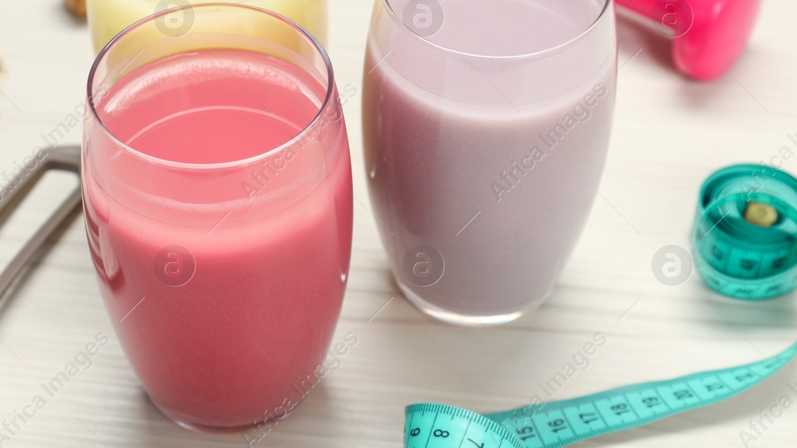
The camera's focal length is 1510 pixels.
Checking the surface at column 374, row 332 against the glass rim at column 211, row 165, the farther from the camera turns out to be the surface at column 374, row 332.
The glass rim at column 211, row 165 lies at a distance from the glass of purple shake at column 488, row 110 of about 88 millimetres.
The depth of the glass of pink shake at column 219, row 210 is 391 millimetres.
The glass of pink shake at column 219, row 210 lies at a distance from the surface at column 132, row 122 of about 46 millimetres.
